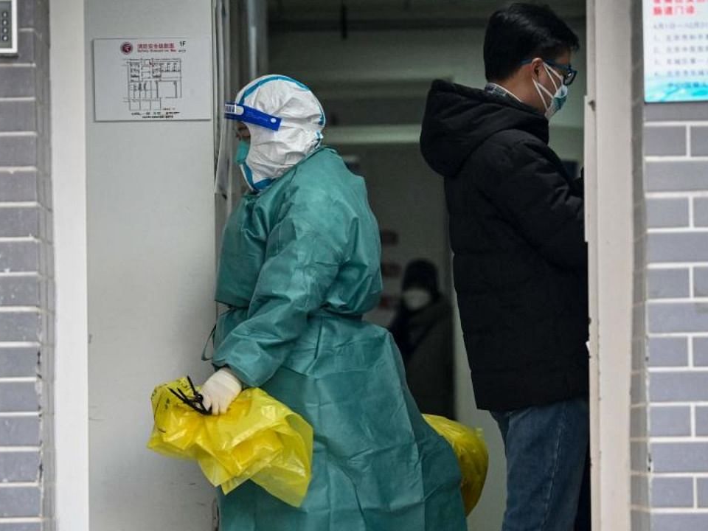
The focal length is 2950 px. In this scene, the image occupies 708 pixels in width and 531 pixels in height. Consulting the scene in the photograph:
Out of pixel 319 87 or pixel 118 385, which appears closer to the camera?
pixel 118 385

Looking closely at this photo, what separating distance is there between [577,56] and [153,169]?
5425 mm

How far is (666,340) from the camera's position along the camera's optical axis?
6929 mm

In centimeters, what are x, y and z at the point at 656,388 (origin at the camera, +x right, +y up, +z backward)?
(71, -29, -692)

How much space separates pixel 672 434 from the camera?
6905 millimetres

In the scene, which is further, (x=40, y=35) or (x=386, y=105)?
(x=386, y=105)

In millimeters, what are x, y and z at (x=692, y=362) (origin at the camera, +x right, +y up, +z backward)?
(795, -228, -6924)

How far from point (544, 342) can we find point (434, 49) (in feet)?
21.3

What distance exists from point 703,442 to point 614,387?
0.37m

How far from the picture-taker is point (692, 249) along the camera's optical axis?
693 centimetres

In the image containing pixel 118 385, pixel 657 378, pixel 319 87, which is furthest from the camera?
pixel 319 87

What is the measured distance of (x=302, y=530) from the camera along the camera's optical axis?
7549 mm

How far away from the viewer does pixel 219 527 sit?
8279 millimetres

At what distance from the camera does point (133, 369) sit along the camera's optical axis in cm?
831

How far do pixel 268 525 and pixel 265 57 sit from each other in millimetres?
4043

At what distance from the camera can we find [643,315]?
6980mm

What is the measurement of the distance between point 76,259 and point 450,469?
1371 mm

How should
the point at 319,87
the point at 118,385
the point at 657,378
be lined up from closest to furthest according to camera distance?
the point at 657,378
the point at 118,385
the point at 319,87

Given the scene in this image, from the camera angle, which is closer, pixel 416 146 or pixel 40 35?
pixel 40 35

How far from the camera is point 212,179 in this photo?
8482mm

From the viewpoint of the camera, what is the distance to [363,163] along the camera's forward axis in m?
16.2

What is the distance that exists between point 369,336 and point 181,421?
36.8 inches

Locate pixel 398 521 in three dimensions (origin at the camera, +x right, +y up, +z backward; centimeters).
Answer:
(12, -68, -788)
